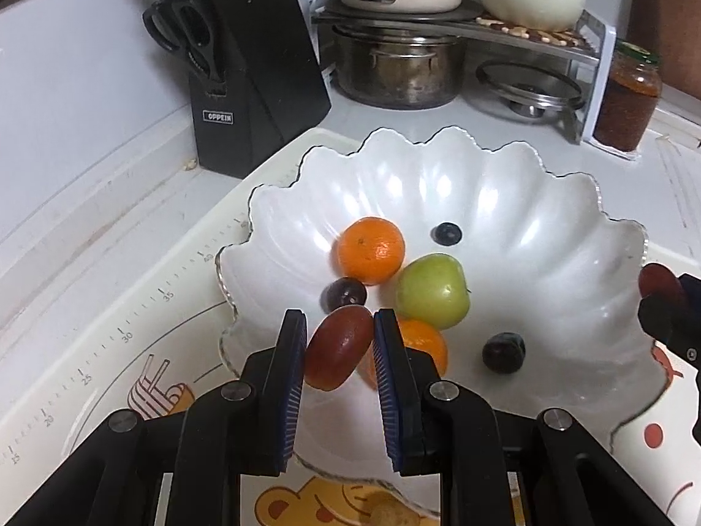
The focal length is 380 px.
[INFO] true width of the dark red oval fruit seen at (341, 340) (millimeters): 17
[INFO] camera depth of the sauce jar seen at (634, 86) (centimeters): 34.8
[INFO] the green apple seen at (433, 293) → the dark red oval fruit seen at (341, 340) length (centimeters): 11.5
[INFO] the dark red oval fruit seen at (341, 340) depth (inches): 4.5
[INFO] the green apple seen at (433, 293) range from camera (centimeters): 21.5
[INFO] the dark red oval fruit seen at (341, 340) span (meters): 0.032
